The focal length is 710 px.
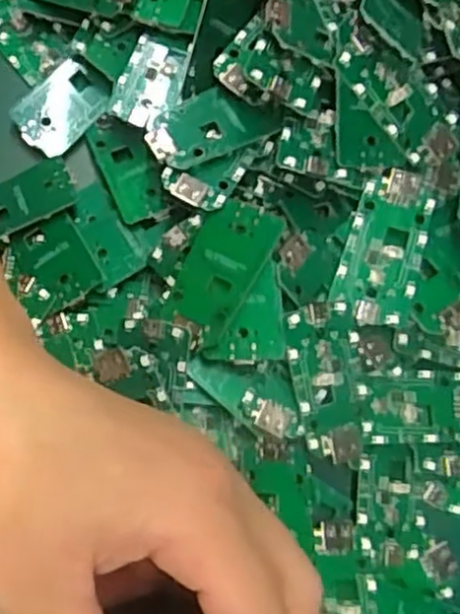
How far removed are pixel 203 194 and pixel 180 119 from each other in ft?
0.122

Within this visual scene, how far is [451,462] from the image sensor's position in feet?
1.037

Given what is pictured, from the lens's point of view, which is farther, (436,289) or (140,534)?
(436,289)

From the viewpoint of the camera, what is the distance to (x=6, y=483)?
0.494ft

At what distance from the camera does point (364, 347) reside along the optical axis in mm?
305

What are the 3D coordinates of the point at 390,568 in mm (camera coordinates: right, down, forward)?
(64, 108, 307)

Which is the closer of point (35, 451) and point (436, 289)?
point (35, 451)

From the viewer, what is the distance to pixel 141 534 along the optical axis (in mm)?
157

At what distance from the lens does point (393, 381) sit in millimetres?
313

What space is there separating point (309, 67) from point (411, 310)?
109mm

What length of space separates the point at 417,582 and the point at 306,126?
196mm

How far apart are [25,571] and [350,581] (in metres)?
0.182

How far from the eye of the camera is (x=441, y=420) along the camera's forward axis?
1.044 feet

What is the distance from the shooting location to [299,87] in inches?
11.91

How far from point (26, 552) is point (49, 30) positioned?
0.886 feet

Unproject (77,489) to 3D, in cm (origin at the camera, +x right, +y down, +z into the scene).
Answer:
(-3.4, 4.0, 15.3)

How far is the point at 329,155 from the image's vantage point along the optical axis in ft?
1.008

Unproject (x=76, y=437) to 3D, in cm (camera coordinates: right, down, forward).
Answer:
(-3.5, 2.9, 15.8)

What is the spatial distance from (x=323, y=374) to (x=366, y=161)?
9.0 cm

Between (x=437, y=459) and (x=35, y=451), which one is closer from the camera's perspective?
(x=35, y=451)

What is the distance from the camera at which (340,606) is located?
29.3 centimetres
